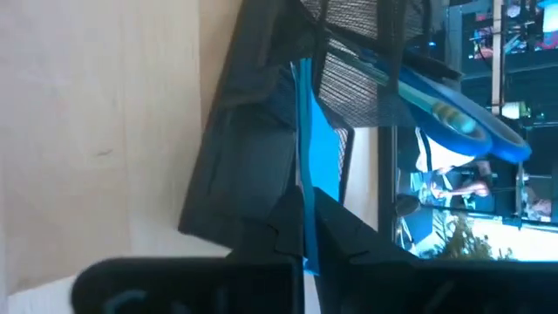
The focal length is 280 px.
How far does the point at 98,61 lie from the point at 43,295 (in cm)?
10.8

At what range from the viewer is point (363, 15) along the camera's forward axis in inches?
7.85

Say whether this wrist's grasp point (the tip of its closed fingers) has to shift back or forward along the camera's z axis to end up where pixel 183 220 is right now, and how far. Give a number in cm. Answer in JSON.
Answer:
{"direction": "forward", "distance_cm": 6.0}

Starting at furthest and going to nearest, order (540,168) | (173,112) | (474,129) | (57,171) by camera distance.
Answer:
1. (540,168)
2. (173,112)
3. (474,129)
4. (57,171)

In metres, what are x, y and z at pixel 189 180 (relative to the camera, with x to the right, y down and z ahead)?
(-0.055, 0.015, 0.174)

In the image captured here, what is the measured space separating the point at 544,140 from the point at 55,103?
3188 millimetres

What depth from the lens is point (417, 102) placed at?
0.163m

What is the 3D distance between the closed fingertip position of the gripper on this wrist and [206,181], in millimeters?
90

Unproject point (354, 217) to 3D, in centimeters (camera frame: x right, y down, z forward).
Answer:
(2.1, 1.7, 7.9)

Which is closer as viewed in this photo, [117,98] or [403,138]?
[117,98]

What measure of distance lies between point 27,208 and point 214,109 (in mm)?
106

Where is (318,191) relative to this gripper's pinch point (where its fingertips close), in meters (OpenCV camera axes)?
(0.004, -0.006, -0.009)

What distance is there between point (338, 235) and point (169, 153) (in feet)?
0.413

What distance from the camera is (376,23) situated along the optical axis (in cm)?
19.2

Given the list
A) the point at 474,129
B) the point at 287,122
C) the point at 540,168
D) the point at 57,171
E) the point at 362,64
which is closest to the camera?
the point at 57,171

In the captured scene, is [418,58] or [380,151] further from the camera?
[380,151]

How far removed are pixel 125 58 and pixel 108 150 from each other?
0.159ft

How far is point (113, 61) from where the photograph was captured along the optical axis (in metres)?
0.142

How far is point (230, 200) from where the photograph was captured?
195 mm

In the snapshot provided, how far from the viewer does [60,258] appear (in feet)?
0.413

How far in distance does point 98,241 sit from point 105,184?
0.091 feet

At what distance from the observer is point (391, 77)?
0.179 m

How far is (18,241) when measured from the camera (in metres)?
0.116

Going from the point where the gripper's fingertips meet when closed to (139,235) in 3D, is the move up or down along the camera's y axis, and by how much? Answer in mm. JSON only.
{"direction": "down", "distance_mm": 24}

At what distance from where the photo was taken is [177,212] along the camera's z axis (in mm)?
169

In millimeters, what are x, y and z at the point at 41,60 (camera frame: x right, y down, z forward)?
(-102, -41, 121)

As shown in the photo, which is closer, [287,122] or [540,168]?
[287,122]
